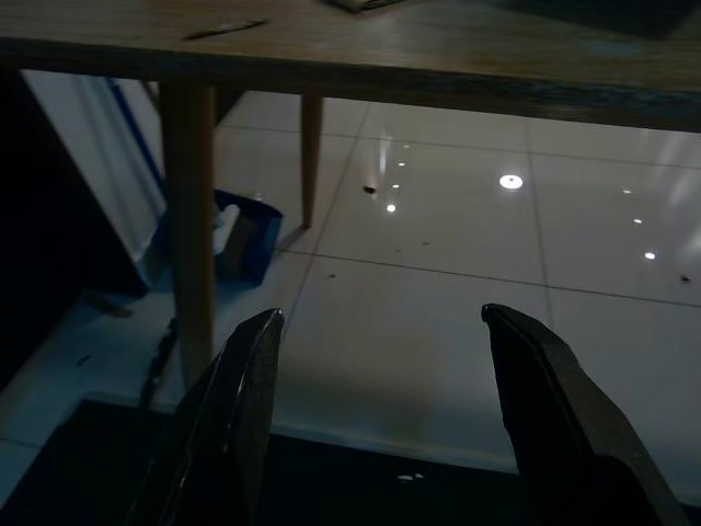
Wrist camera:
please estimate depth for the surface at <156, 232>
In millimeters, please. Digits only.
1092
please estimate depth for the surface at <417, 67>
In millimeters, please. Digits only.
206
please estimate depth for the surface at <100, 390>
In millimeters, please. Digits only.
917
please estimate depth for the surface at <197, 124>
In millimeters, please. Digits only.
401
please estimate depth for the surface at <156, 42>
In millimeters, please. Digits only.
236
